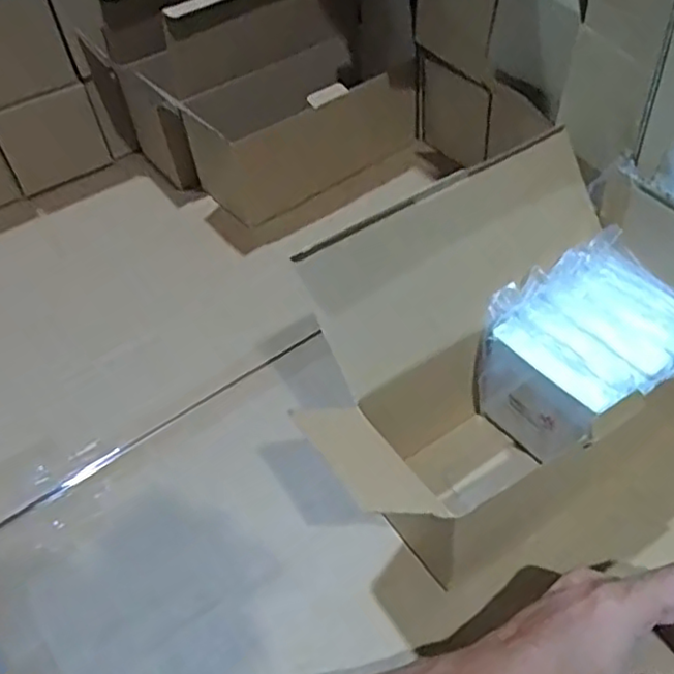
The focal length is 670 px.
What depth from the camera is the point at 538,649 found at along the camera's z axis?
0.32 m

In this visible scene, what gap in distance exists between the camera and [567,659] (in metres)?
0.31

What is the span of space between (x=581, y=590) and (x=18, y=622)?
32.3 centimetres

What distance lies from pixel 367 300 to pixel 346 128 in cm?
32.5

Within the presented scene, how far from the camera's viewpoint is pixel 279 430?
1.604ft

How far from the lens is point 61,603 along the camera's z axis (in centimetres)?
41.3

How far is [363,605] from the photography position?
401mm

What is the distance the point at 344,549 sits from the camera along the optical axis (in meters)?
0.43

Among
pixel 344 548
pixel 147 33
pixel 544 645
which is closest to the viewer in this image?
pixel 544 645

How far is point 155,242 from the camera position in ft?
2.23

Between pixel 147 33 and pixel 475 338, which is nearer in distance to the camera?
pixel 475 338

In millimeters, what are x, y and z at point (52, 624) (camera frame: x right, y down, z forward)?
(-168, 171, 406)

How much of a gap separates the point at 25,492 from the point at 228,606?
16.7cm

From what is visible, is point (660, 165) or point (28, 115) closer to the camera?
point (660, 165)

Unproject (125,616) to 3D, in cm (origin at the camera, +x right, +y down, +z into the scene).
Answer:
(-12.7, 16.8, 40.9)

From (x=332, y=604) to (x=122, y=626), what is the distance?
12.5 centimetres

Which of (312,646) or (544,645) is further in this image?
(312,646)

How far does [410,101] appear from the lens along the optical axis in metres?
0.69

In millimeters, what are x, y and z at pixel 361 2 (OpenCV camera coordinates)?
(25, -333, 672)

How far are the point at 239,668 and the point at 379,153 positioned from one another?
504 mm

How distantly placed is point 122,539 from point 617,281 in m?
0.36

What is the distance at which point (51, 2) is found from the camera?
2.149ft

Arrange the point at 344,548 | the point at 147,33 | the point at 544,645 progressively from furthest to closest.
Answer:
1. the point at 147,33
2. the point at 344,548
3. the point at 544,645
